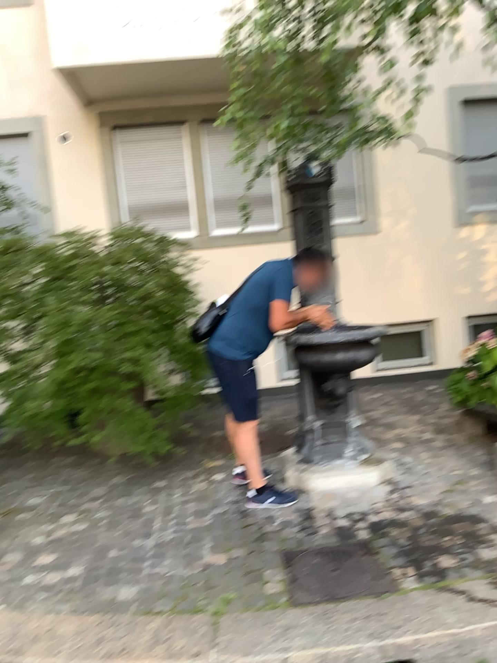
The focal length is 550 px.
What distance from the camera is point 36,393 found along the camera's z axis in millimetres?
4008

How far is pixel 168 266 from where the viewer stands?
172 inches

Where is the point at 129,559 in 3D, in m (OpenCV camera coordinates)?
(-0.63, 1.20, 2.89)

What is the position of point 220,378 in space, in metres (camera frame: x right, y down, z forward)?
(-0.18, 0.29, 3.33)

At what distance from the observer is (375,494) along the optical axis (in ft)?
11.1

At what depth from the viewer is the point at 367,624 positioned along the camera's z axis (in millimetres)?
2234

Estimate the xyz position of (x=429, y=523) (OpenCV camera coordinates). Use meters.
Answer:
(0.97, 1.04, 2.98)

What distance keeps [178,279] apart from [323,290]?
1.29 meters

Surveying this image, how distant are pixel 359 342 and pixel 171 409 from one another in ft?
5.64

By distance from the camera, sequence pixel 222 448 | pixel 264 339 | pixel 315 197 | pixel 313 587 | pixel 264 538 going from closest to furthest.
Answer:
1. pixel 313 587
2. pixel 264 538
3. pixel 264 339
4. pixel 315 197
5. pixel 222 448

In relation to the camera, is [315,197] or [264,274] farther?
[315,197]

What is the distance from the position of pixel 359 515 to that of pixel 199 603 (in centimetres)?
111

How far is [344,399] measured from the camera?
3604 millimetres

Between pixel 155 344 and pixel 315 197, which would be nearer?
pixel 315 197

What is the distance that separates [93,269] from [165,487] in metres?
1.62

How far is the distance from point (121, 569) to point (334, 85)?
274cm

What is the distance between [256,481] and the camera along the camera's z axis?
11.1ft

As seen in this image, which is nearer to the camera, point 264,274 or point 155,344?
point 264,274

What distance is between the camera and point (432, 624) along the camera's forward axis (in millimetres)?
2221

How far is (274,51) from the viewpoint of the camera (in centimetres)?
296

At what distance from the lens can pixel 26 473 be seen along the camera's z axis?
14.3 feet

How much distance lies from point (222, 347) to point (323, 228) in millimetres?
1083

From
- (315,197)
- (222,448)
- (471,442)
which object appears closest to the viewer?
(315,197)
